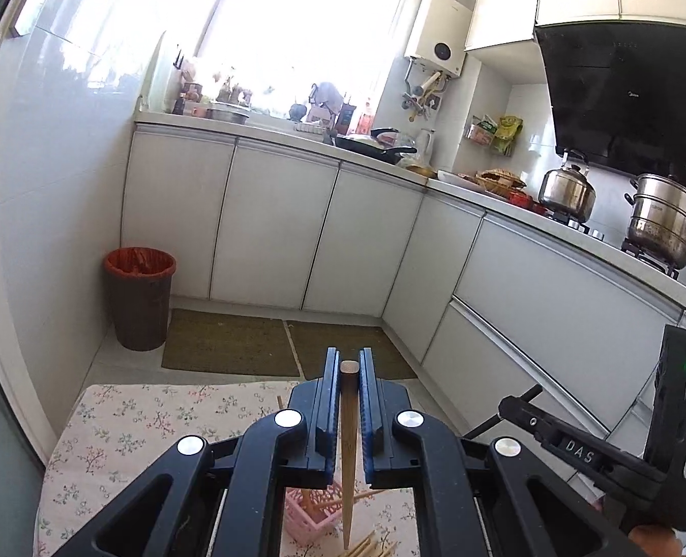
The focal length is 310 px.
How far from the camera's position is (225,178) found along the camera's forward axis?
101.0 centimetres

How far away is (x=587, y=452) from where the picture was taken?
0.099 meters

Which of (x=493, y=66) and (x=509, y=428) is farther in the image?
(x=493, y=66)

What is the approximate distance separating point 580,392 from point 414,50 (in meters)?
1.714

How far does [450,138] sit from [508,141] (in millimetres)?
323

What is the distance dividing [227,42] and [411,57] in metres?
1.020

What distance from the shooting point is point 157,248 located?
102.8cm

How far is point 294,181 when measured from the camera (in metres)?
1.092

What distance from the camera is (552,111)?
1.006 meters

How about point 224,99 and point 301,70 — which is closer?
point 224,99

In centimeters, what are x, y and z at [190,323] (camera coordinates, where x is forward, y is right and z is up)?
(112.6, -60.0, -17.5)

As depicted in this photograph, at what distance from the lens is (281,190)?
1.096 m

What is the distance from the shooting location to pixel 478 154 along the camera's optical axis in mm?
1503

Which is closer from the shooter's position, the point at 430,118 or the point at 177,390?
the point at 177,390

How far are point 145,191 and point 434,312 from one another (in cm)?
115.4

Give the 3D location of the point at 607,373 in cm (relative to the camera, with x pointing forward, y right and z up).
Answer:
(49.9, 60.1, -21.5)

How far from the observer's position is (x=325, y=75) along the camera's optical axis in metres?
1.507

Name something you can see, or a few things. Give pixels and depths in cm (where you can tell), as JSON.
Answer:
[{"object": "light wooden chopstick", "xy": [349, 458]}, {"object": "floral tablecloth", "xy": [113, 437], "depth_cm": 35.9}, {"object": "pink perforated basket", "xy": [307, 521], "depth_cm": 28.0}, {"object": "red liner", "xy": [140, 264], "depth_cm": 94.6}]
